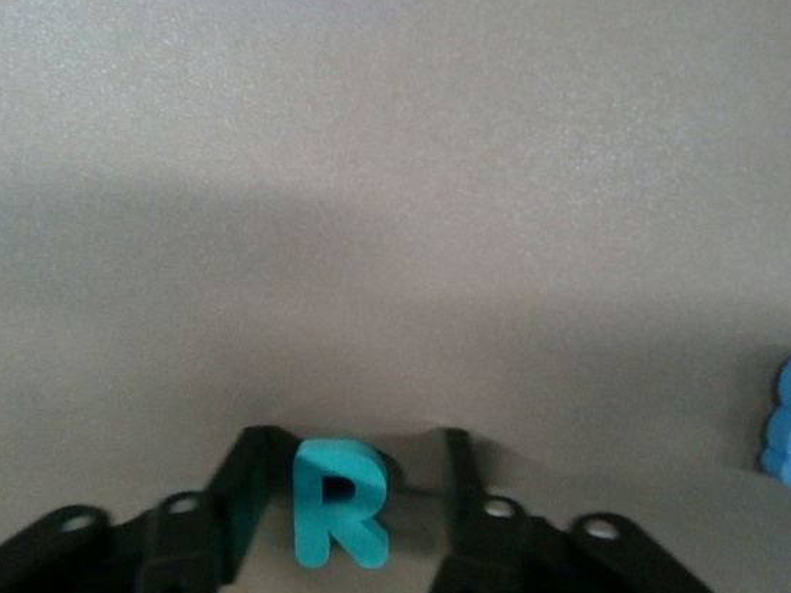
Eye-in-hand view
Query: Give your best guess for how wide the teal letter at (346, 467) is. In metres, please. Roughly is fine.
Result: It's about 0.02 m across.
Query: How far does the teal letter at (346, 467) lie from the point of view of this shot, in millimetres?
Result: About 144 mm.
